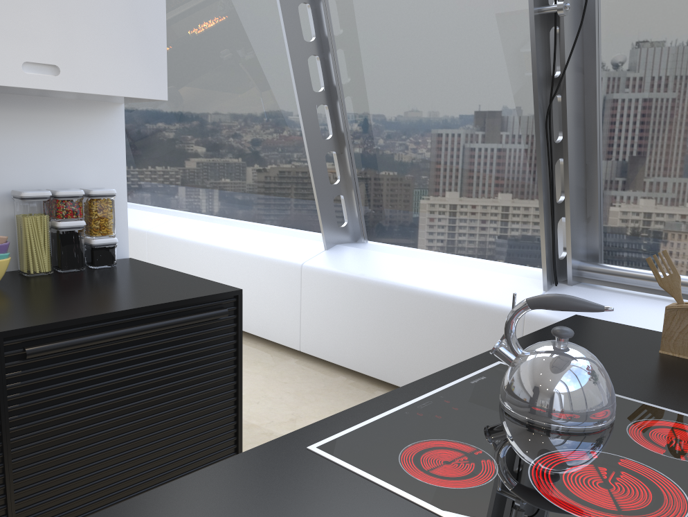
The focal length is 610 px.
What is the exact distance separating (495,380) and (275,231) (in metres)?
3.45

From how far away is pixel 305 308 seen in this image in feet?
12.9

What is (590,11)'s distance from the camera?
2.65 m

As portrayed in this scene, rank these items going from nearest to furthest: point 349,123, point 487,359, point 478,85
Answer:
point 487,359 < point 478,85 < point 349,123

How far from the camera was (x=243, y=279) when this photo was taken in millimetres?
4345

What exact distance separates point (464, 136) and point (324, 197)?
1026 mm

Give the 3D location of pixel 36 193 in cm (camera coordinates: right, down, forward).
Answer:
(-112, -24, 224)

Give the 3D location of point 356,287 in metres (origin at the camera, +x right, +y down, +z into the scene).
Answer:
(0.08, 0.17, 3.59)

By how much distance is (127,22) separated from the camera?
2222 mm

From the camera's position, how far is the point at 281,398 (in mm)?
3369

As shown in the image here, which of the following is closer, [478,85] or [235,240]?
[478,85]

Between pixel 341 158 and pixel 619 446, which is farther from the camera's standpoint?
pixel 341 158

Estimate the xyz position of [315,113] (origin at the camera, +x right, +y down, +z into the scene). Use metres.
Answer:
(-0.18, -0.89, 3.79)

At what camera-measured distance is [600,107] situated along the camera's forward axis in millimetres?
2795

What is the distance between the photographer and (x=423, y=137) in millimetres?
3536

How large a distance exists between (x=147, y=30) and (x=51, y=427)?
4.70 feet

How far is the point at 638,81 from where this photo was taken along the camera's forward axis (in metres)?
2.65

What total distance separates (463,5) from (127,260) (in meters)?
2.03

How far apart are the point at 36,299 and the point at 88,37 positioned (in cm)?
92

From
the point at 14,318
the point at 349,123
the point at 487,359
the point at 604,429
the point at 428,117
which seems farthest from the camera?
the point at 349,123

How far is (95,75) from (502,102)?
1.93m

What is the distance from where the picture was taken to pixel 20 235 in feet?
7.44

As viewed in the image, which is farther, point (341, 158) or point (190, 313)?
point (341, 158)
